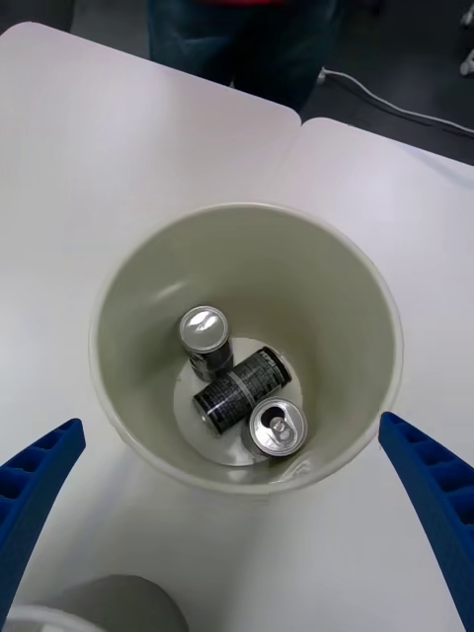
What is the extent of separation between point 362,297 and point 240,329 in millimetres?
199

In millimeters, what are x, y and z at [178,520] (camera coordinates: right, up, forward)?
(-61, -216, 410)

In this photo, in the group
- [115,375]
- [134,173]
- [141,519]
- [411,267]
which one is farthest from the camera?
[134,173]

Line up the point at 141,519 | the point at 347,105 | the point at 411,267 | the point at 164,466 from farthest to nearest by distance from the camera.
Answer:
the point at 347,105
the point at 411,267
the point at 141,519
the point at 164,466

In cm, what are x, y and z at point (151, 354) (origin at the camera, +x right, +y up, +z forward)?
(-8.0, -3.4, 36.9)

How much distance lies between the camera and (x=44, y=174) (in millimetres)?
593

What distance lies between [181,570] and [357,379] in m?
0.27

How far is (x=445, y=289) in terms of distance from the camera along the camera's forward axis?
52.8 cm

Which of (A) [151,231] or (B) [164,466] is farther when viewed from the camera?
(A) [151,231]

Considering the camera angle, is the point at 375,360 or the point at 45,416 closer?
the point at 375,360

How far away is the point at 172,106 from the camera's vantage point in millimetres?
662

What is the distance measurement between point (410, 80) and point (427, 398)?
2.12 meters

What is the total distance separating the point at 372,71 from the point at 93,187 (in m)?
2.02

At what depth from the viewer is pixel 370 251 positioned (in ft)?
1.82

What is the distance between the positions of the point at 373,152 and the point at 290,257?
41.2 centimetres

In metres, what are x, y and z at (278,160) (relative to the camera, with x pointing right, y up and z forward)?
(0.070, 0.253, 0.622)

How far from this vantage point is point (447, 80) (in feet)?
6.50

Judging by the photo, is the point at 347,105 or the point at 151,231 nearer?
the point at 151,231

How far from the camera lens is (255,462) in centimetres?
42.6

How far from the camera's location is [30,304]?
50.5cm

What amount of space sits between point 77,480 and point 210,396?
0.18m

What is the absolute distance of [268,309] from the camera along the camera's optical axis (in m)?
0.42

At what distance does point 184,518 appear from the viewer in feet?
1.35
